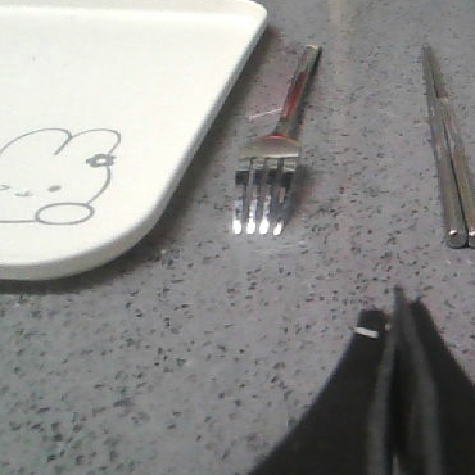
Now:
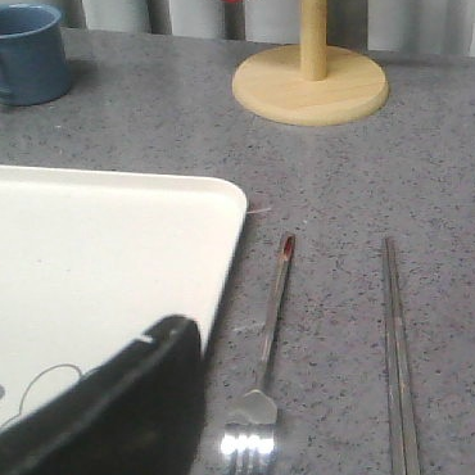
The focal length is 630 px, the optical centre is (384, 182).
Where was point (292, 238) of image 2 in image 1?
[318, 48]
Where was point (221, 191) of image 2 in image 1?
[237, 6]
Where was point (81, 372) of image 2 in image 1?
[71, 134]
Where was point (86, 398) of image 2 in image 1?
on the gripper
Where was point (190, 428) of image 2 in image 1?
on the gripper
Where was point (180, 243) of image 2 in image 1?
[192, 49]
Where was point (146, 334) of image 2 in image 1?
on the gripper
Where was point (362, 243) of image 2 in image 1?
[399, 52]
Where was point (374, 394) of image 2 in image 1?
[418, 156]
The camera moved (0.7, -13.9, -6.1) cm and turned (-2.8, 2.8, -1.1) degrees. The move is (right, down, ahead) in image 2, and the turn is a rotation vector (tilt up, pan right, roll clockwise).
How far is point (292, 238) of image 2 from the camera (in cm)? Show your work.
In image 1: (318, 48)
Lens distortion: small
Corrected for the turn = (318, 48) rotated by (2.8, -2.8, 1.1) degrees = (289, 13)
Shift in y = 13 - 238 = -225 px
Pixels from centre = 13 - 182 = -169 px
Depth = (focal length * move down - pixels from centre * move ahead) / shift = (630 * (-13.9) - (-169) * (-6.1)) / (-225) = (-8757 - 1030.9) / (-225) = -9787.9 / (-225) = 43.5 cm
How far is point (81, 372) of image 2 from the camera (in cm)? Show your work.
In image 1: (71, 134)
Lens distortion: small
Corrected for the turn = (71, 134) rotated by (2.8, -2.8, 1.1) degrees = (31, 95)
Shift in y = 95 - 372 = -277 px
Pixels from centre = 95 - 182 = -87 px
Depth = (focal length * move down - pixels from centre * move ahead) / shift = (630 * (-13.9) - (-87) * (-6.1)) / (-277) = (-8757 - 530.7) / (-277) = -9287.7 / (-277) = 33.5 cm
